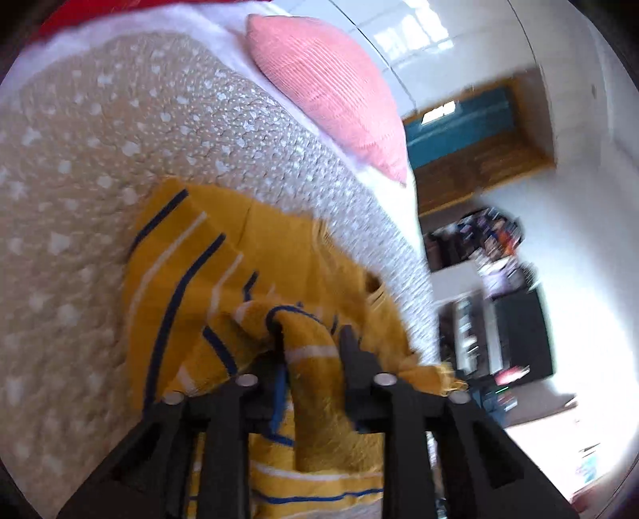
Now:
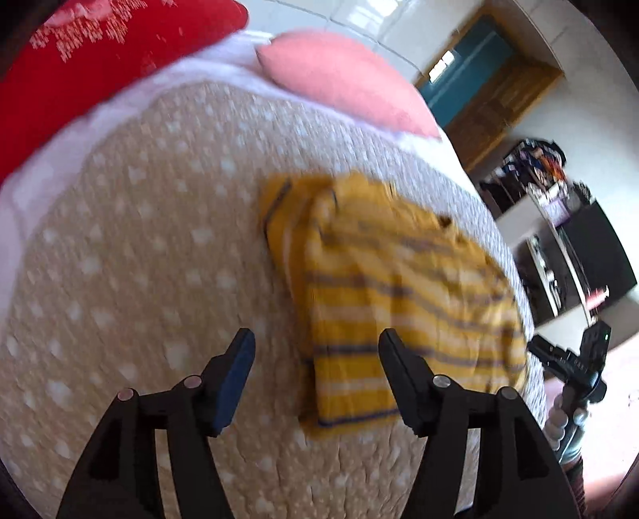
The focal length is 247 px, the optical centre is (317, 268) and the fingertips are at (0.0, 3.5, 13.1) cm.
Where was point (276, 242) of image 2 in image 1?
[137, 273]
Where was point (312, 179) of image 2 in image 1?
[226, 188]
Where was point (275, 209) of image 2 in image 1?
[157, 223]
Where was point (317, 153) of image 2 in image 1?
[252, 158]
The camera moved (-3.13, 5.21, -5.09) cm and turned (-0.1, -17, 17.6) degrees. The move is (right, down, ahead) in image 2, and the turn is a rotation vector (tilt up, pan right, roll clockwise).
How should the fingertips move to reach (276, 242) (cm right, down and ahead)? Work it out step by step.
Same point in image 1: (137, 273)
Lens distortion: too large to triangulate
Depth by eye ≈ 19.4 cm
Right of the camera = (x - centre x) · depth / focal length = (276 - 317) · 19.4 / 247 = -3.2 cm
Down from the camera = (y - centre y) · depth / focal length = (242 - 268) · 19.4 / 247 = -2.0 cm
Offset = (right, down, depth) - fingertips = (-3.2, -2.0, 19.4) - (0.0, 3.5, 13.1) = (-3.2, -5.5, 6.3) cm
Is that point where the fingertips would close? no
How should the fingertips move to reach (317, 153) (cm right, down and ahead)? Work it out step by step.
Same point in image 1: (252, 158)
Lens distortion: too large to triangulate
Depth by eye ≈ 30.7 cm
Right of the camera ≈ 0.1 cm
Down from the camera ≈ -15.5 cm
Offset = (right, down, depth) - fingertips = (0.1, -15.5, 30.7) - (0.0, 3.5, 13.1) = (0.1, -19.0, 17.6) cm
Is that point where the fingertips would close? no
